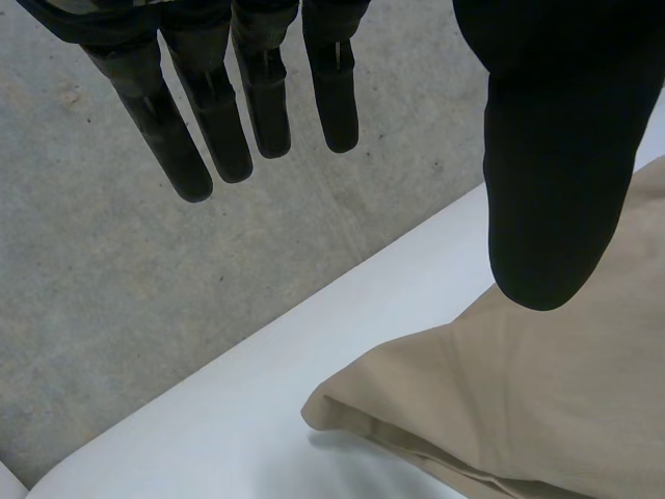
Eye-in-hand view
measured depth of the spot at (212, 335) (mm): 622
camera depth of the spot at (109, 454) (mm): 519
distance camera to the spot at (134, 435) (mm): 532
